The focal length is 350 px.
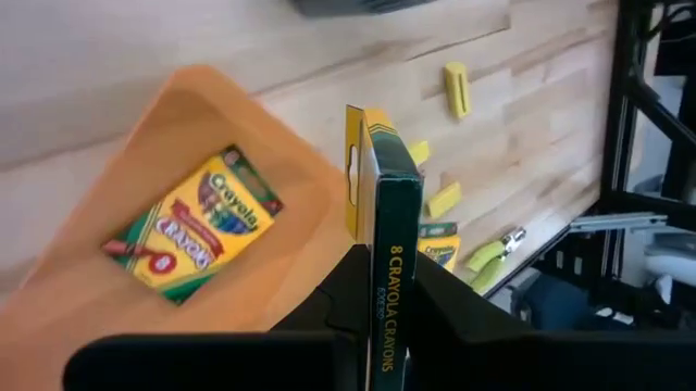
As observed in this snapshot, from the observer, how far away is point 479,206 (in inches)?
18.41

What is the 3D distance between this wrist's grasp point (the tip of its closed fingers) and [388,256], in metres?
0.04

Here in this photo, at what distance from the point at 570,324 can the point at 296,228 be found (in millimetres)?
1637

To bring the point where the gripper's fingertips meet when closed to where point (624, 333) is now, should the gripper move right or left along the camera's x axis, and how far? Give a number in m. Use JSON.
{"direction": "right", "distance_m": 0.018}

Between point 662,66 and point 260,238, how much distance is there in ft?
3.22

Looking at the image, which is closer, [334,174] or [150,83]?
[150,83]

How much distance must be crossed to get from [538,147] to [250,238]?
0.44m

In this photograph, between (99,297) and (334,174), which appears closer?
(99,297)

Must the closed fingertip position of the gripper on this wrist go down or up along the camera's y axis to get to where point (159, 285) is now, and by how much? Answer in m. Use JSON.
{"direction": "down", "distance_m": 0.043}

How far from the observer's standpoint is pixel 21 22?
7.41 inches

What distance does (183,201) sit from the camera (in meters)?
0.25

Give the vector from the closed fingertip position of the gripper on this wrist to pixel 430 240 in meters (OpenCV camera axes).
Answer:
(0.083, 0.029, 0.306)

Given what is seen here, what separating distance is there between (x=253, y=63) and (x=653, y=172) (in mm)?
860

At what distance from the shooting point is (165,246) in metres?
0.25

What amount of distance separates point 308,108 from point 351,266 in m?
0.23

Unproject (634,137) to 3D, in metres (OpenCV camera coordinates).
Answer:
(0.523, -0.115, 0.643)

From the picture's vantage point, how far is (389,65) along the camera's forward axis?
329 millimetres

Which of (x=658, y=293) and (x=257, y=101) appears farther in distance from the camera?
(x=658, y=293)

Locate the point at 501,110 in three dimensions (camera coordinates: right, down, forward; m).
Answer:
(0.190, -0.113, 0.441)

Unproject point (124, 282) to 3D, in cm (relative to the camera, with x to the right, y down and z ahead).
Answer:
(-16.1, 5.9, 24.9)

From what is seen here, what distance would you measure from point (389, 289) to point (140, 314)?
0.839 ft

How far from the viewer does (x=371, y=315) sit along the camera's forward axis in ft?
0.26

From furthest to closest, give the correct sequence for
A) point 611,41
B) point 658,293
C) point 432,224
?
point 658,293, point 611,41, point 432,224

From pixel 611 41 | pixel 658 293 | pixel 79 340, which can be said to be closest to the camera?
pixel 79 340

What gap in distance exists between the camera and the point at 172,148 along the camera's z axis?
9.58 inches

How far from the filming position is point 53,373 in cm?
24.0

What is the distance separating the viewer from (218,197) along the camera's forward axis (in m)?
0.26
